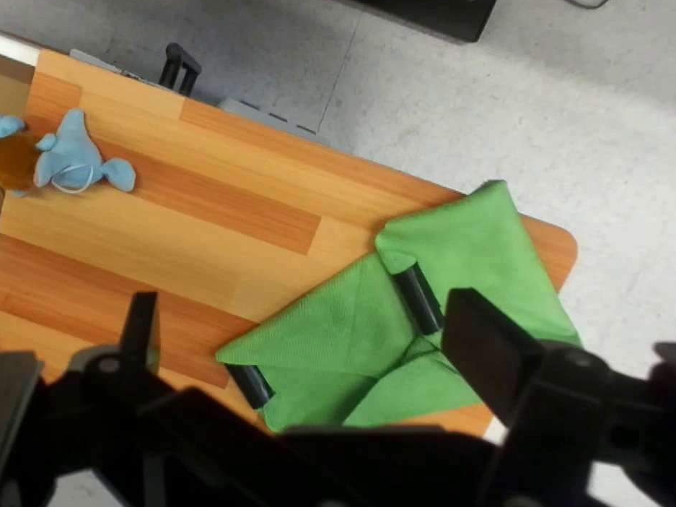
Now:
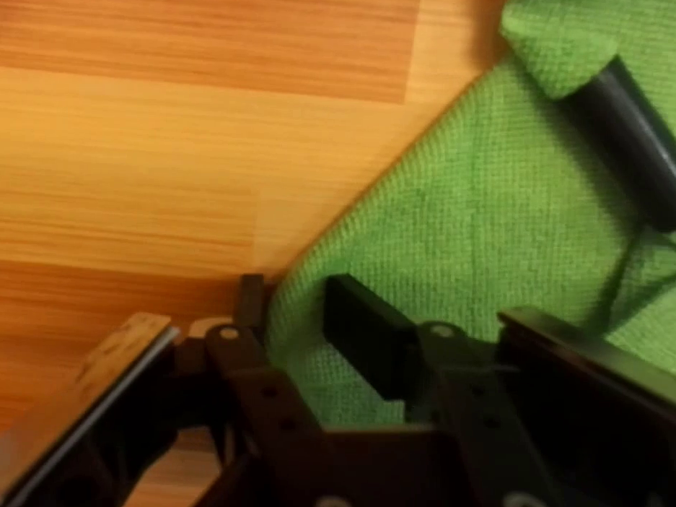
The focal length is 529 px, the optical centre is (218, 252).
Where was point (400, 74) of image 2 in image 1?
[307, 245]
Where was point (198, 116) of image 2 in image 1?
[222, 240]
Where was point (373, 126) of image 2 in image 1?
[292, 262]
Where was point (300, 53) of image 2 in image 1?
[269, 227]
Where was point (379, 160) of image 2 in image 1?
[291, 276]
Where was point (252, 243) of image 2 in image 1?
[232, 295]
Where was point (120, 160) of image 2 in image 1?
[186, 249]
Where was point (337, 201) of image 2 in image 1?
[270, 287]
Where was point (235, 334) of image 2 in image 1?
on the gripper
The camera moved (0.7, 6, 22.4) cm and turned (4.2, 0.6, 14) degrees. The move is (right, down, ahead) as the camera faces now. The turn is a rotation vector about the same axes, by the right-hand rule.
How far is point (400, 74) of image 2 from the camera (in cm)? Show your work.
Same point in image 1: (307, 245)
Lens distortion: small
Corrected for the turn = (307, 245) rotated by (-4.2, -0.6, -14) degrees = (302, 263)
Shift in y = 263 - 74 = 189 px
Pixels from centre = 263 - 252 = 11 px
Depth = (focal length * move down - pixels from centre * move ahead) / shift = (529 * 6 - 11 * 22.4) / 189 = (3174 - 246.4) / 189 = 2927.6 / 189 = 15.5 cm
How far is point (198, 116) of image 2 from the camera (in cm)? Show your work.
Same point in image 1: (222, 240)
Lens distortion: small
Corrected for the turn = (222, 240) rotated by (-4.2, -0.6, -14) degrees = (218, 278)
Shift in y = 278 - 116 = 162 px
Pixels from centre = 278 - 252 = 26 px
Depth = (focal length * move down - pixels from centre * move ahead) / shift = (529 * 6 - 26 * 22.4) / 162 = (3174 - 582.4) / 162 = 2591.6 / 162 = 16.0 cm
